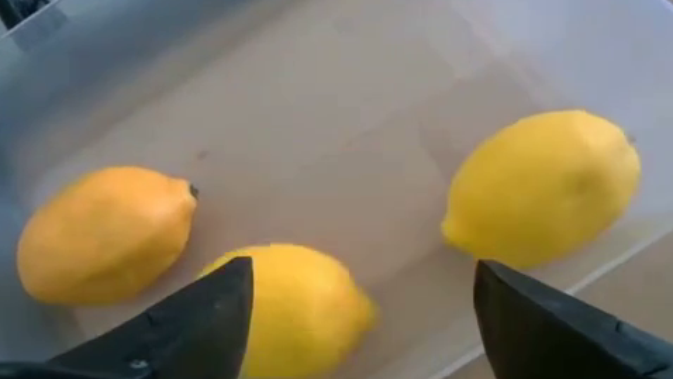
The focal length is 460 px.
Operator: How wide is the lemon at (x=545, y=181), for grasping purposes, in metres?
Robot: Looks like 0.063m.
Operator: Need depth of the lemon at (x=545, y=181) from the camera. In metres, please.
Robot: 0.143m.
